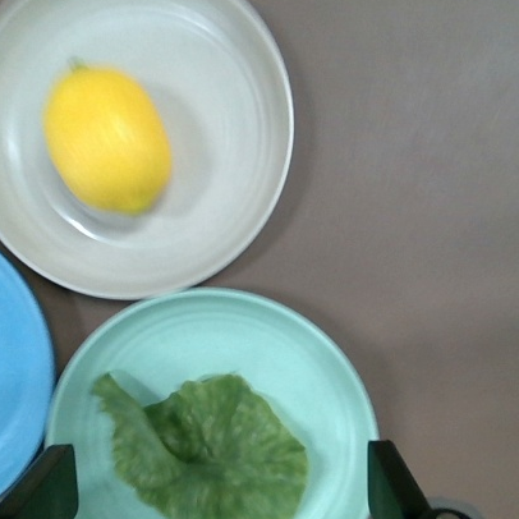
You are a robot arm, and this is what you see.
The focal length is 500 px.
Q1. In an unmirrored copy of the camera image, which side of the leaf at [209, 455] would the yellow lemon appear on: right or left?
A1. left

Q2. Suppose a half-photo thumbnail must exclude the yellow lemon. Which half, right or left, should it show?
A2. right

Q3. In photo terms, if a rope tied to the cream plate at [160, 21] is pulled leftwards, does the cream plate at [160, 21] move away from the centre or toward the centre?
A3. away from the centre

Q4. If the photo were read like a map with north at the top, which of the yellow lemon or the leaf would be further north?
A4. the yellow lemon

Q5. If this image loads line by line from the bottom up, which of the yellow lemon or the leaf appears on screen first?
A5. the leaf

